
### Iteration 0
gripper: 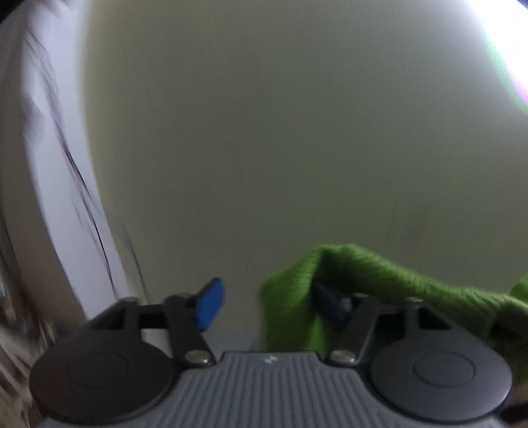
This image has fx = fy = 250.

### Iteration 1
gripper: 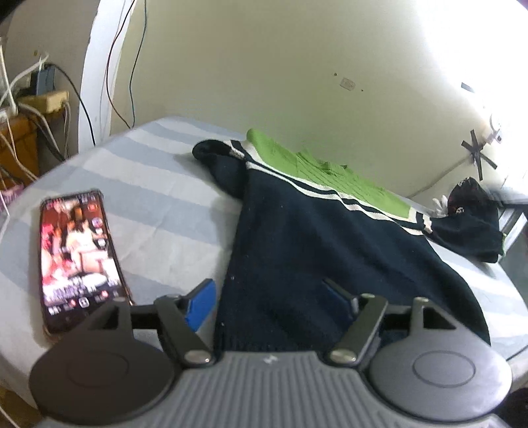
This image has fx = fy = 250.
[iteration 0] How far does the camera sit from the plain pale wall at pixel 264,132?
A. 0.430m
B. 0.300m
B
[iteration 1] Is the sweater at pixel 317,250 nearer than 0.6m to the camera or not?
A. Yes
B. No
A
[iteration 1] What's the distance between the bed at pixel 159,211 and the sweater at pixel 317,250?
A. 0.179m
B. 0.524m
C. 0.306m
A
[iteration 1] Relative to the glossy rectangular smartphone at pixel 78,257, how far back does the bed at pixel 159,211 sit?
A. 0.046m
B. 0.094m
B
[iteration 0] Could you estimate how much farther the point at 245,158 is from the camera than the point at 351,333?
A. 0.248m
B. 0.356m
A
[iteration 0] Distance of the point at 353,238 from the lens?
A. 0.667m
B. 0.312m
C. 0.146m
B
